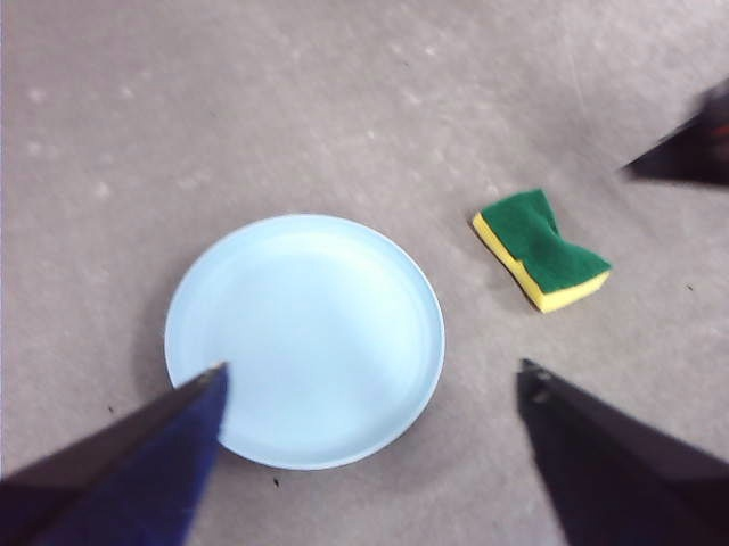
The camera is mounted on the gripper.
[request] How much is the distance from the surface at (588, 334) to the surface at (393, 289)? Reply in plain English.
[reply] It comes to 6.5 inches.
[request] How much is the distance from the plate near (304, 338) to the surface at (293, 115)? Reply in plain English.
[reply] It comes to 9.8 inches.
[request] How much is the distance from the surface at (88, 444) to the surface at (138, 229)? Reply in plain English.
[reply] It comes to 14.8 inches.
